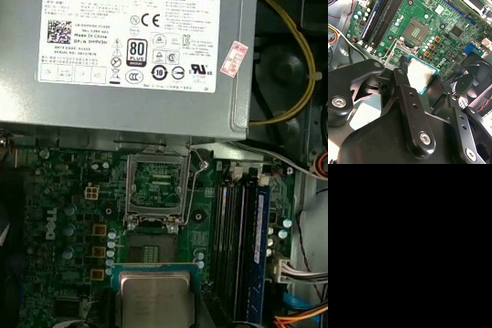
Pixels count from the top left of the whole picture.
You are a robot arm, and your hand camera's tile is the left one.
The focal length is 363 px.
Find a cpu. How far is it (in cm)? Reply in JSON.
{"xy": [155, 306], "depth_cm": 15.1}
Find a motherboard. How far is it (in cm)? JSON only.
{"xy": [71, 211], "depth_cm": 29.4}
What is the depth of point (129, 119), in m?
0.158
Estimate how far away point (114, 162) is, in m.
0.299
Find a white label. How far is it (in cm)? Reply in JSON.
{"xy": [130, 38], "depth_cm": 15.7}
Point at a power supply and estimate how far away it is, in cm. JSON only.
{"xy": [117, 111], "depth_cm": 15.8}
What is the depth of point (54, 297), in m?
0.299
